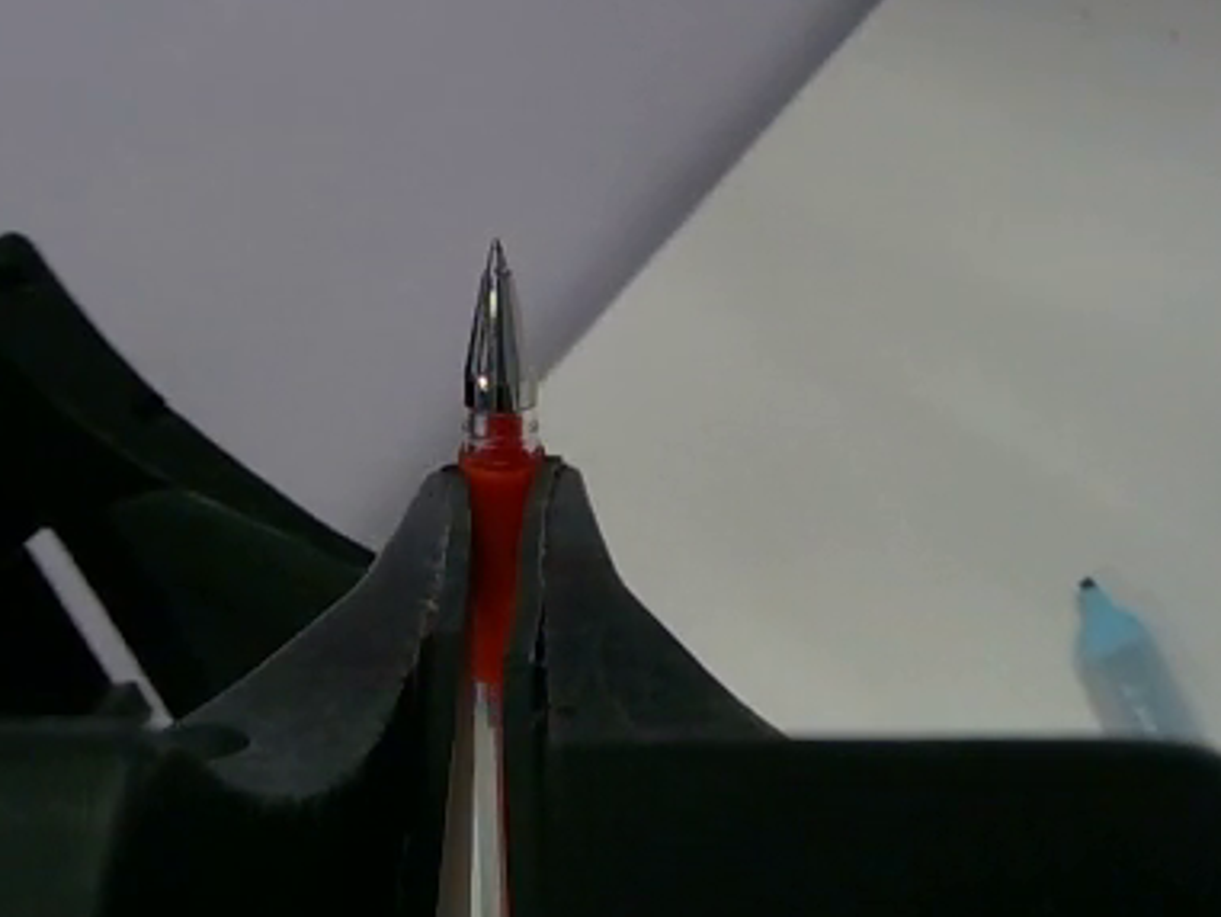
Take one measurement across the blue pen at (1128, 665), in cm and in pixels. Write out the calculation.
True size ≈ 2.4 cm
Edge pixels: (1087, 686), (1159, 651)
Size in the image = sqrt((1159 - 1087)^2 + (686 - 651)^2) = 80 px
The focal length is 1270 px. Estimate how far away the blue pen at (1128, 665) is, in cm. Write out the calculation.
Distance = focal length * true size / size in the image = 1270 * 2.4 / 80 = 38.1 cm
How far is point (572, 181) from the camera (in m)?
0.68
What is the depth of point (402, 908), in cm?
6.0
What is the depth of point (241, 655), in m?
0.19
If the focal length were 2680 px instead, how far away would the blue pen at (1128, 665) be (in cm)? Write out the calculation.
Distance = focal length * true size / size in the image = 2680 * 2.4 / 80 = 80.4 cm
